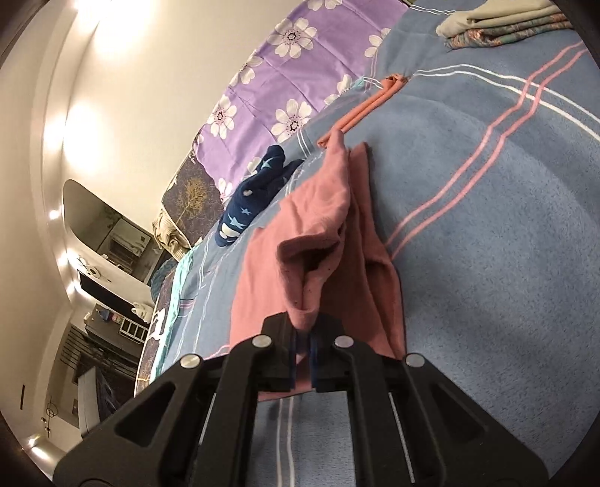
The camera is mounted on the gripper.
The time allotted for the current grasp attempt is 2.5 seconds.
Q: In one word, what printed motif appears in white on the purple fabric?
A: Flowers
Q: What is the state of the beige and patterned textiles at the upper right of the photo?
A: Folded and stacked
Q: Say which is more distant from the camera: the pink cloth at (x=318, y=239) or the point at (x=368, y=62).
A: The point at (x=368, y=62) is the more distant one.
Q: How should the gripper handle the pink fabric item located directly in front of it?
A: Grasp a raised fold gently and lift it slowly so that the fabric does not snag or slip.
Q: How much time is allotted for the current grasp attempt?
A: The current grasp attempt is allotted 2.5 seconds.
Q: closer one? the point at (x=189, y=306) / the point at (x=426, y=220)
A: The nearer one is the point at (x=426, y=220).
